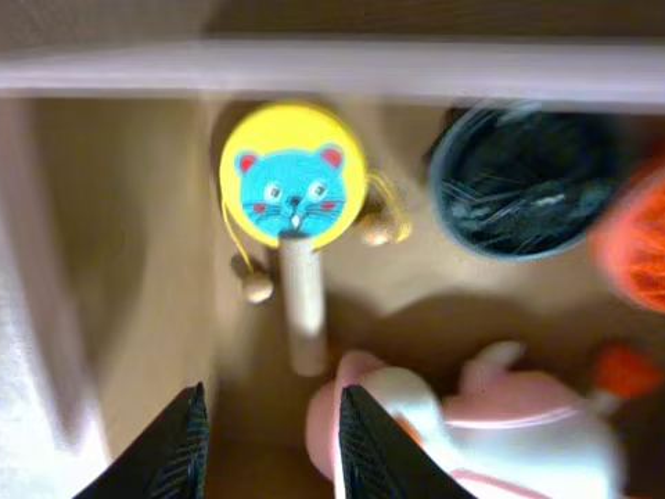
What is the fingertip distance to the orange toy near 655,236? Around 4.7 inches, I'd say.
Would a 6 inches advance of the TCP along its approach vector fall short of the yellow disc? No.
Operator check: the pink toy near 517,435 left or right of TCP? Right.
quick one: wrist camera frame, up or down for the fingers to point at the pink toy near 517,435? Move the hand down.
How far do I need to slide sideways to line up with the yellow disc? Probably 0.2 inches right.
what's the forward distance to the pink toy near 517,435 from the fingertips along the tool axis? 1.4 inches more.
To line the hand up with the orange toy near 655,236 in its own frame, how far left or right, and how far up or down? The gripper should go 4.3 inches right and 0.8 inches up.
